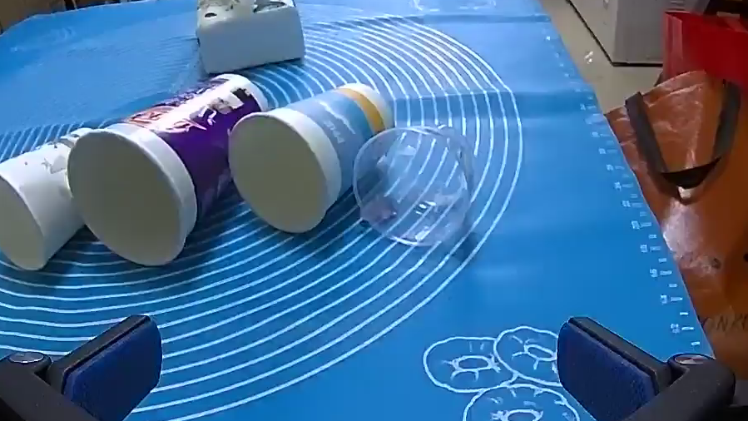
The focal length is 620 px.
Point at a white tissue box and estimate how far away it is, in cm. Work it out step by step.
Position in the image: (266, 36)
Endpoints: (197, 30), (297, 11)
Size in the image = sqrt((297 - 197)^2 + (30 - 11)^2) = 102 px
Real size: about 8.7 cm
Depth = focal length * real size / size in the image = 620 * 8.7 / 102 = 52.9 cm
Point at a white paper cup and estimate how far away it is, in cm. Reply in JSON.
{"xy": [21, 197], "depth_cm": 29.6}
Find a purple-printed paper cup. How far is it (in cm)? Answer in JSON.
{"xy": [151, 175], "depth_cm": 29.5}
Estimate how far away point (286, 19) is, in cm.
51.7
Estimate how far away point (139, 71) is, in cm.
55.4
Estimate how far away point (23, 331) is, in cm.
28.9
